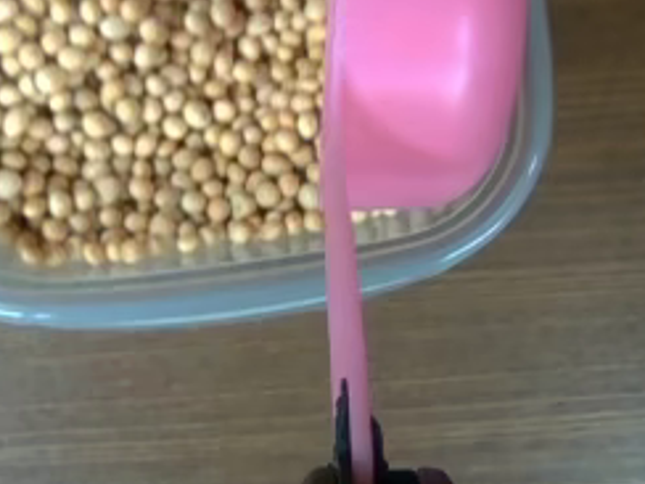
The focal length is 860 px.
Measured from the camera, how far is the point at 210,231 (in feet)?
0.753

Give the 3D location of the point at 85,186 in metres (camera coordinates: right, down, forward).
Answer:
(-0.061, -0.015, 0.228)

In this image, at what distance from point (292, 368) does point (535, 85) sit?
0.413 ft

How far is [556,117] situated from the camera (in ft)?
0.880

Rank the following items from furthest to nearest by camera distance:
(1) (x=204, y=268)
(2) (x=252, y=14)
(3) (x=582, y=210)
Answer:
(3) (x=582, y=210)
(2) (x=252, y=14)
(1) (x=204, y=268)

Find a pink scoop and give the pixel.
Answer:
[416, 14]

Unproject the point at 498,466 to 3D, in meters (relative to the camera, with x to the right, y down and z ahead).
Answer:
(0.059, 0.074, 0.285)

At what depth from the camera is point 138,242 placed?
0.223 m

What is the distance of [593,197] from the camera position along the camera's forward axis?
272 mm

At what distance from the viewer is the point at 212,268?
0.211m

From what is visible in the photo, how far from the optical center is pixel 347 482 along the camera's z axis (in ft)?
0.284

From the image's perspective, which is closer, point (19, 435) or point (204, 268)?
point (204, 268)

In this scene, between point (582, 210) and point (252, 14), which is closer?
point (252, 14)

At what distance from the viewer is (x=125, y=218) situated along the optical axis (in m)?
0.229

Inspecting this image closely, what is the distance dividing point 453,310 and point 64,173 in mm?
126

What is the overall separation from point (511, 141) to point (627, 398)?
0.125 metres

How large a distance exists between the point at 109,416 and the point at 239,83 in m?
0.117

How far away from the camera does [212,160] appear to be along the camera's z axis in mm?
235
